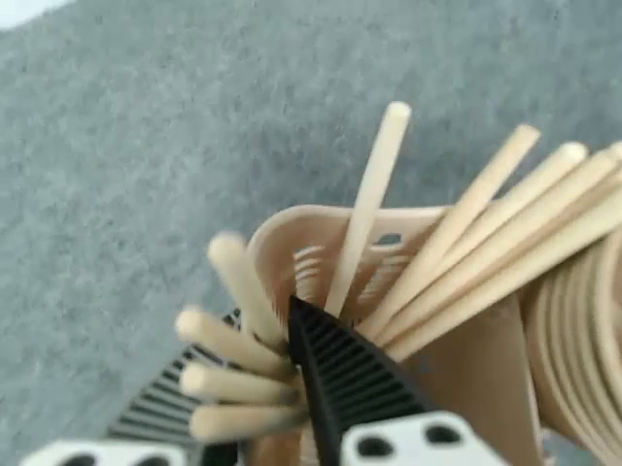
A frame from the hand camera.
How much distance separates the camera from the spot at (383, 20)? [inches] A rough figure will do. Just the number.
9

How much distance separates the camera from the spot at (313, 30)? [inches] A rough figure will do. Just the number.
9

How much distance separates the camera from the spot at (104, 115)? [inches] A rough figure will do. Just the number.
9

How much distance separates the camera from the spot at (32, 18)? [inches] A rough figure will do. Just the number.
10

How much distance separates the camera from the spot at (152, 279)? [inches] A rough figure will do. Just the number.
9

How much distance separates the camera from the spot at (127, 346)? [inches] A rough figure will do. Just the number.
9

